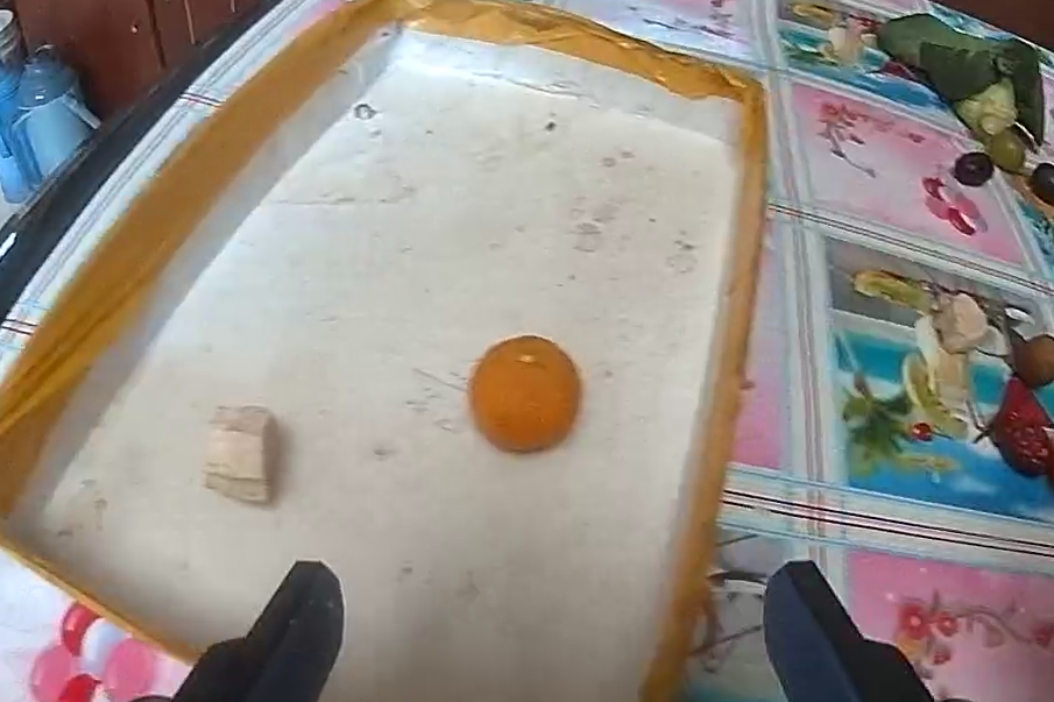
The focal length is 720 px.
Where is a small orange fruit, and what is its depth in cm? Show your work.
Position in the image: (525, 387)
Edges: (524, 335), (524, 451)
Apparent size = 451 - 335 = 116 px
True size ≈ 3.2 cm
Depth = focal length × true size / apparent size = 720 × 3.2 / 116 = 19.9 cm
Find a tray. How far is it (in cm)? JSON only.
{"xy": [441, 177], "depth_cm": 28.5}
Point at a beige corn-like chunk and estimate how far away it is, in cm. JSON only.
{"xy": [241, 445], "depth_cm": 17.8}
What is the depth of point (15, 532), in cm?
16.3
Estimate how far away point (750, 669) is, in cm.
17.8
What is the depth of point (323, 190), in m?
0.27
